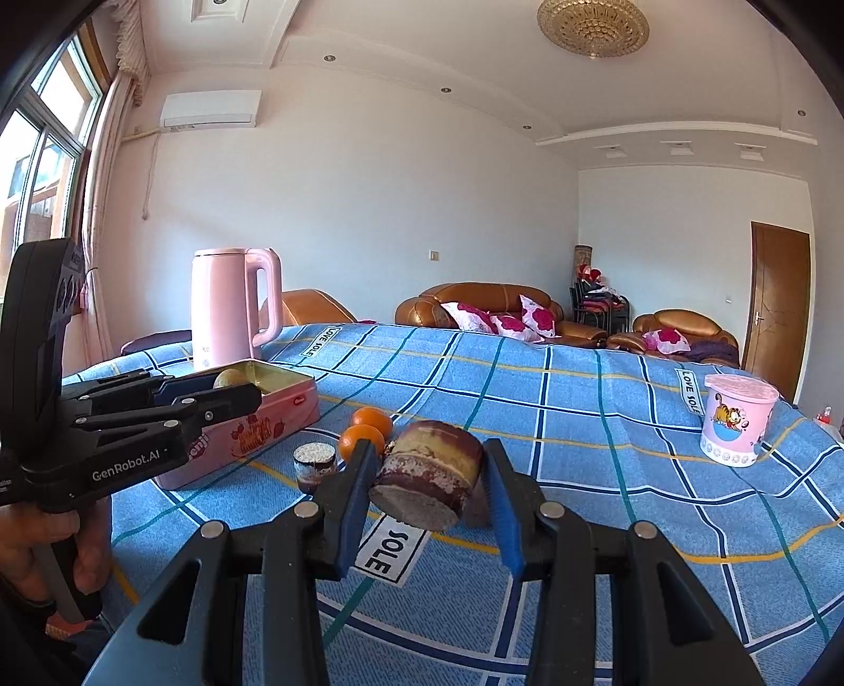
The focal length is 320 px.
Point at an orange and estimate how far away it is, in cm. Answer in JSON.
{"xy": [367, 415], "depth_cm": 29.7}
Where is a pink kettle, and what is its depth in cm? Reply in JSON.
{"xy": [224, 282], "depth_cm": 45.0}
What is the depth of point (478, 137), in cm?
285.0
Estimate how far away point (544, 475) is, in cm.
24.5
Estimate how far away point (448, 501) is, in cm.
9.2
